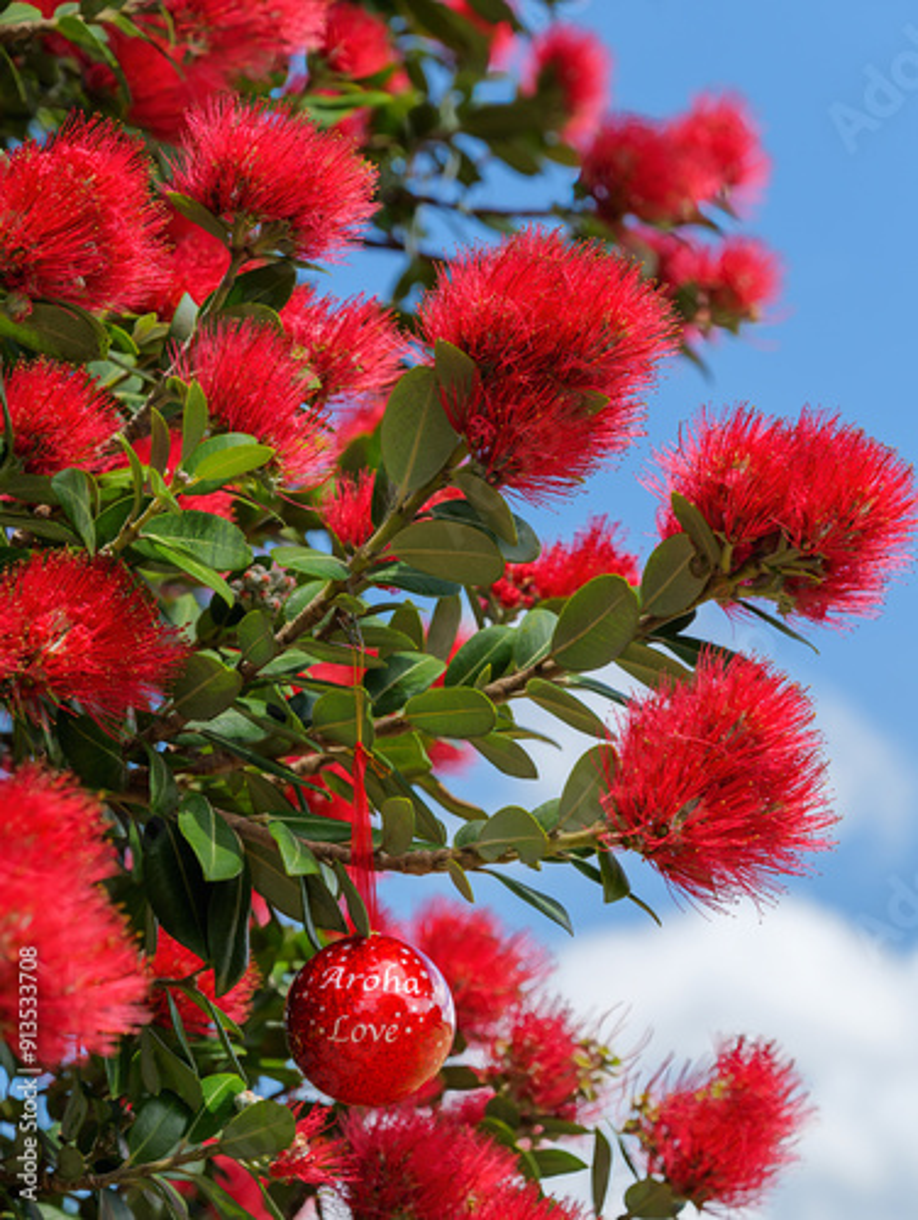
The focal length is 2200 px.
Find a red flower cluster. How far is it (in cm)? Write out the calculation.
Location: (548, 355)
Edge pixels: (538, 230), (560, 491)
Size in the image = √((560 − 538)² + (491 − 230)²) = 262 px
Real size ≈ 10.2 cm
Depth = focal length × real size ÷ size in the image = 2200 × 10.2 ÷ 262 = 85.6 cm
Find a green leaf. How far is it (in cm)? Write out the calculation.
Location: (177, 884)
Edge pixels: (155, 818), (201, 957)
Size in the image = √((201 − 155)² + (957 − 818)²) = 146 px
Real size ≈ 6.4 cm
Depth = focal length × real size ÷ size in the image = 2200 × 6.4 ÷ 146 = 96.4 cm
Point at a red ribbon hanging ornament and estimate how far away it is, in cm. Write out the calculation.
Location: (369, 991)
Edge pixels: (355, 664), (374, 1104)
Size in the image = √((374 − 355)² + (1104 − 664)²) = 440 px
Real size ≈ 17.9 cm
Depth = focal length × real size ÷ size in the image = 2200 × 17.9 ÷ 440 = 89.5 cm
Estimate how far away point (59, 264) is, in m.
0.94
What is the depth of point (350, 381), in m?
1.01
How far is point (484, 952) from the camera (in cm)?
126.7
